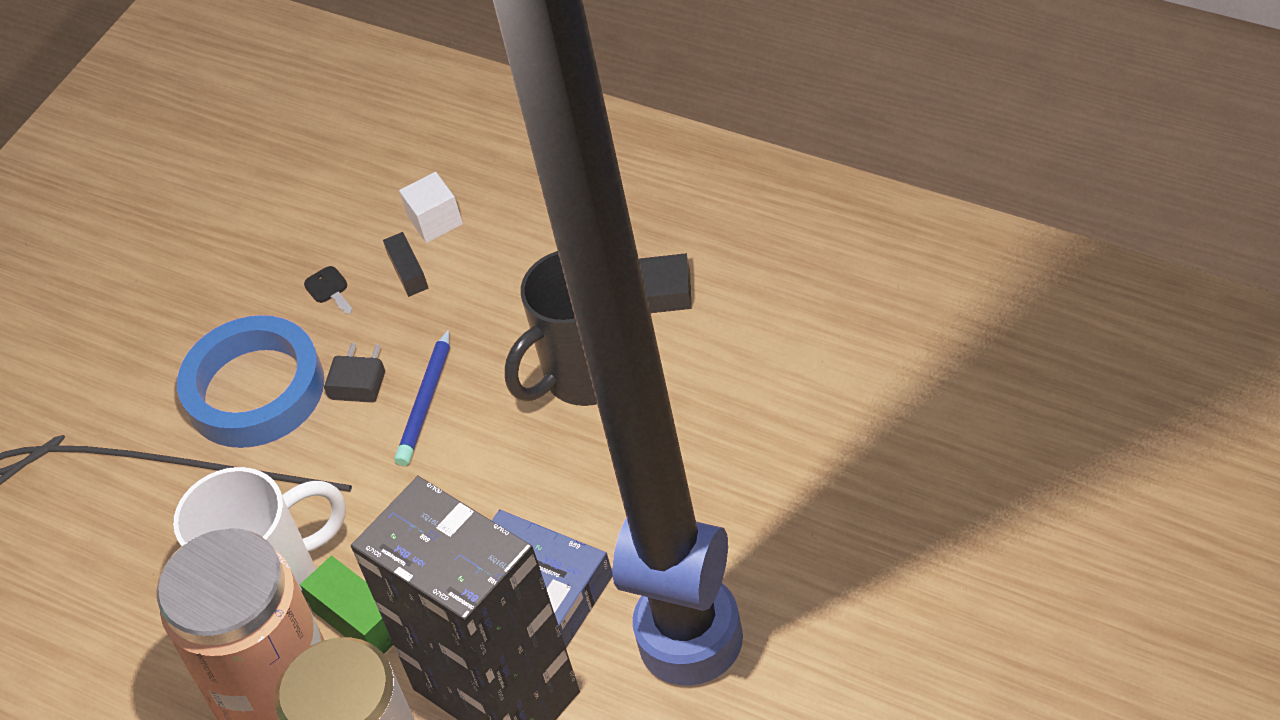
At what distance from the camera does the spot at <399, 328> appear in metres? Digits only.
1.71

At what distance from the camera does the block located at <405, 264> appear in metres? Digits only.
1.73

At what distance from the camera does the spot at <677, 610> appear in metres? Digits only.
1.44

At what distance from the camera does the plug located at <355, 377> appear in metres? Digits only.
1.67

